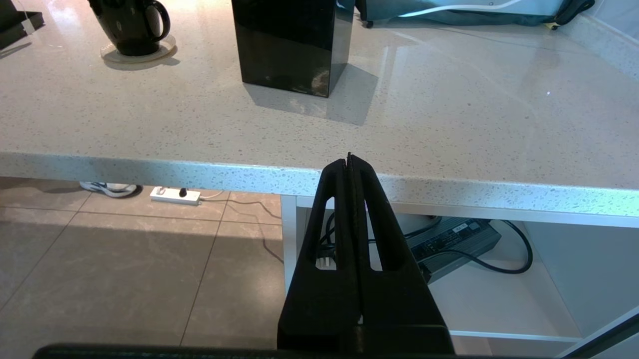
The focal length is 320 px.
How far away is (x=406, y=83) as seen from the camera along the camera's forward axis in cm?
45.8

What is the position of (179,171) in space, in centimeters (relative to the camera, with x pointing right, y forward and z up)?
(-14.5, 32.8, 0.9)

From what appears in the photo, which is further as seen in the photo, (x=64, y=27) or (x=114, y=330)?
(x=114, y=330)

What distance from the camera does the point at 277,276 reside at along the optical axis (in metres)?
1.049

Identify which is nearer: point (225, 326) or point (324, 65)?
point (324, 65)

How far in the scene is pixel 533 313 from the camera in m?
0.633

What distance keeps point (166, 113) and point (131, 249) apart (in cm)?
91.9

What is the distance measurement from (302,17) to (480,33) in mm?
440

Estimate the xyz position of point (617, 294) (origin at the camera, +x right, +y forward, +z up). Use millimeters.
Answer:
(503, 547, -195)

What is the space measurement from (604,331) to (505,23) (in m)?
0.624

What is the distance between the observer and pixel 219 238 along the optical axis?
114.0 centimetres

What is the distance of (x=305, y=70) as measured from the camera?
1.317 feet

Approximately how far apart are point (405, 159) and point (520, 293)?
0.523 meters

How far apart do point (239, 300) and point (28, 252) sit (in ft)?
2.483

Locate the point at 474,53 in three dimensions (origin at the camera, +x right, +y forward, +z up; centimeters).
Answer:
(25.9, 54.7, 21.7)

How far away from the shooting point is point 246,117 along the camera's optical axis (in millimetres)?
378

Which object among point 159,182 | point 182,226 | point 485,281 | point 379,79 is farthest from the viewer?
point 182,226

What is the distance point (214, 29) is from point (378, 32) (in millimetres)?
293

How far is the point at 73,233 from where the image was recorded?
1.139 m

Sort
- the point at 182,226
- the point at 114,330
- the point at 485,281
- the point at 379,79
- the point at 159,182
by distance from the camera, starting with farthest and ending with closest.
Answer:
the point at 182,226 > the point at 114,330 > the point at 485,281 > the point at 379,79 > the point at 159,182

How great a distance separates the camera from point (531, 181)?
1.057 feet

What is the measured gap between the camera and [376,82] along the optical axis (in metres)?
0.454
